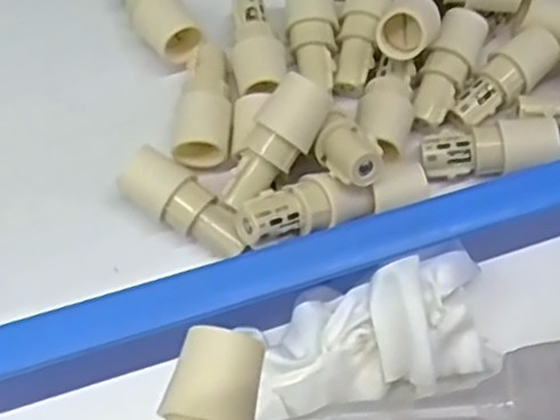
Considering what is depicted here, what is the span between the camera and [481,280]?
281 millimetres

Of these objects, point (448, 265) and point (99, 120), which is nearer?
point (448, 265)

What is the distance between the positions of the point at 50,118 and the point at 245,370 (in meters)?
0.18

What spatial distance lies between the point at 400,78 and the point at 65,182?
0.14 metres

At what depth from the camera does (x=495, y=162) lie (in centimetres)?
28.5

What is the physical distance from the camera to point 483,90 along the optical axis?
299 mm

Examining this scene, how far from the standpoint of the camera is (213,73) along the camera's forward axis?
300 mm

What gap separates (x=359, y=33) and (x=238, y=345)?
174mm

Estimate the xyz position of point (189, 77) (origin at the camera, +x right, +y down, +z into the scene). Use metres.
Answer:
(-0.037, -0.055, 0.301)

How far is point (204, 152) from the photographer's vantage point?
28.6cm

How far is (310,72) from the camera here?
0.31 metres

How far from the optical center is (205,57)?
0.30 metres

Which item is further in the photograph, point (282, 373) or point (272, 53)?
point (272, 53)

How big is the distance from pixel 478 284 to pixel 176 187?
123mm

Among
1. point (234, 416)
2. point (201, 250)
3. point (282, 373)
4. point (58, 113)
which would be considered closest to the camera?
point (234, 416)

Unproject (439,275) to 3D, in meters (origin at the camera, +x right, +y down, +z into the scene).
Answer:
(0.057, 0.023, 0.254)

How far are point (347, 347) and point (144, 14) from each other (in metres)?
0.16

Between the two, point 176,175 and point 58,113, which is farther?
point 58,113

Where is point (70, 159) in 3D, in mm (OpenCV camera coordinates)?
(-86, -21, 303)

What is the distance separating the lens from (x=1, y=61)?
32.5cm

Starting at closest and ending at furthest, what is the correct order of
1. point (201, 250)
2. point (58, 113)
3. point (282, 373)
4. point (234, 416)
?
point (234, 416)
point (282, 373)
point (201, 250)
point (58, 113)

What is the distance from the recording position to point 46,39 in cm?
32.8

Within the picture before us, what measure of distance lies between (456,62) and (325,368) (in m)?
0.14
